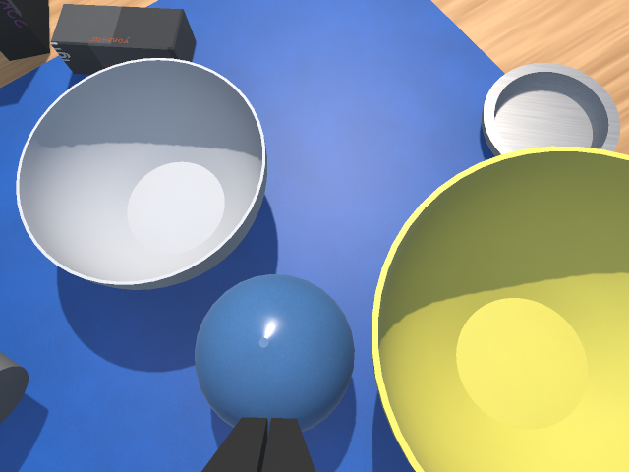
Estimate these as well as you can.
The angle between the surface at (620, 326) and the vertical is 46 deg.
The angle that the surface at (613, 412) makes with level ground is 38 deg.
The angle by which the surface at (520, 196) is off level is 69 deg.
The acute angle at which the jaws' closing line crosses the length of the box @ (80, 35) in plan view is 5 deg.
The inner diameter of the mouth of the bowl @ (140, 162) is 93 millimetres.
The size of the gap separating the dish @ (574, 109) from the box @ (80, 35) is 145 millimetres.
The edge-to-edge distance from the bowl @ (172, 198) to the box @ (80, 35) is 25 millimetres.
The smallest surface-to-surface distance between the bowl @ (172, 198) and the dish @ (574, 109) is 99 millimetres.
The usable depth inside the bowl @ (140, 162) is 43 millimetres.
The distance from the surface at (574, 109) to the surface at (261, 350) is 186 millimetres.
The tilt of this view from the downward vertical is 20 deg.
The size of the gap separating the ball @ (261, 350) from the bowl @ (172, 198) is 11 millimetres.
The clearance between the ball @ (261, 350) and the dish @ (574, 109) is 101 millimetres.
